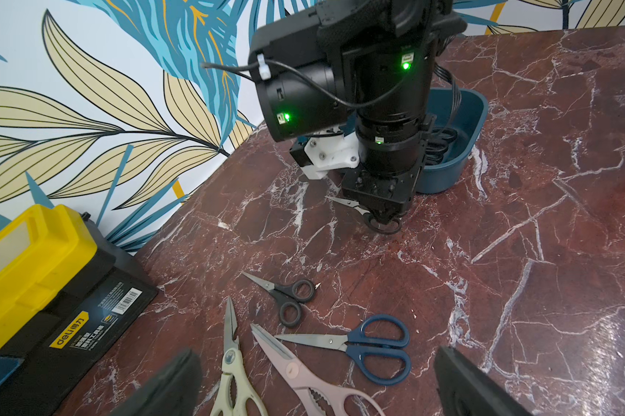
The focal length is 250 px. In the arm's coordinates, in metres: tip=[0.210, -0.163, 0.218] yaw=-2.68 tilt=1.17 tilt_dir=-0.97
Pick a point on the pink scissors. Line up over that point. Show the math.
Pink scissors: pixel (296, 373)
Going straight down, the gripper lands at: (381, 402)
Gap right in the picture ~ -0.093 m
Gap up in the picture ~ 0.027 m
Picture right, in the arm's axes = (cos(yaw), sin(yaw)) = (cos(-2.68), sin(-2.68)) = (-0.895, -0.445)
Picture up, in the arm's axes = (-sin(yaw), cos(yaw)) = (0.445, -0.895)
Move = gap right * picture right + gap up * picture up = -0.093 * (-0.895, -0.445) + 0.027 * (0.445, -0.895) = (0.095, 0.017) m
Goal = tip + move = (0.210, -0.163) + (0.095, 0.017) = (0.305, -0.146) m
Length of the move = sqrt(0.095**2 + 0.017**2) = 0.097 m
Lined up before the move (within 0.02 m)? 0.097 >= 0.02, so no
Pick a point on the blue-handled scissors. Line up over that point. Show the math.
Blue-handled scissors: pixel (362, 346)
Going straight down, the gripper lands at: (381, 402)
Gap right in the picture ~ -0.013 m
Gap up in the picture ~ 0.049 m
Picture right, in the arm's axes = (cos(yaw), sin(yaw)) = (cos(-2.68), sin(-2.68)) = (-0.895, -0.445)
Picture up, in the arm's axes = (-sin(yaw), cos(yaw)) = (0.445, -0.895)
Move = gap right * picture right + gap up * picture up = -0.013 * (-0.895, -0.445) + 0.049 * (0.445, -0.895) = (0.033, -0.038) m
Goal = tip + move = (0.210, -0.163) + (0.033, -0.038) = (0.243, -0.201) m
Length of the move = sqrt(0.033**2 + (-0.038)**2) = 0.050 m
Lined up before the move (within 0.02 m)? 0.050 >= 0.02, so no
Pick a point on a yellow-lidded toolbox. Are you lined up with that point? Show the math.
Yellow-lidded toolbox: pixel (30, 259)
Going straight down, the gripper lands at: (381, 402)
Gap right in the picture ~ -0.390 m
Gap up in the picture ~ 0.135 m
Picture right, in the arm's axes = (cos(yaw), sin(yaw)) = (cos(-2.68), sin(-2.68)) = (-0.895, -0.445)
Picture up, in the arm's axes = (-sin(yaw), cos(yaw)) = (0.445, -0.895)
Move = gap right * picture right + gap up * picture up = -0.390 * (-0.895, -0.445) + 0.135 * (0.445, -0.895) = (0.409, 0.053) m
Goal = tip + move = (0.210, -0.163) + (0.409, 0.053) = (0.619, -0.110) m
Length of the move = sqrt(0.409**2 + 0.053**2) = 0.412 m
Lined up (within 0.02 m)? 0.412 >= 0.02, so no
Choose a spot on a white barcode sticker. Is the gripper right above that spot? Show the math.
White barcode sticker: pixel (123, 305)
Going straight down, the gripper lands at: (381, 402)
Gap right in the picture ~ -0.389 m
Gap up in the picture ~ 0.128 m
Picture right, in the arm's axes = (cos(yaw), sin(yaw)) = (cos(-2.68), sin(-2.68)) = (-0.895, -0.445)
Picture up, in the arm's axes = (-sin(yaw), cos(yaw)) = (0.445, -0.895)
Move = gap right * picture right + gap up * picture up = -0.389 * (-0.895, -0.445) + 0.128 * (0.445, -0.895) = (0.405, 0.059) m
Goal = tip + move = (0.210, -0.163) + (0.405, 0.059) = (0.615, -0.104) m
Length of the move = sqrt(0.405**2 + 0.059**2) = 0.409 m
Lined up (within 0.02 m)? 0.409 >= 0.02, so no
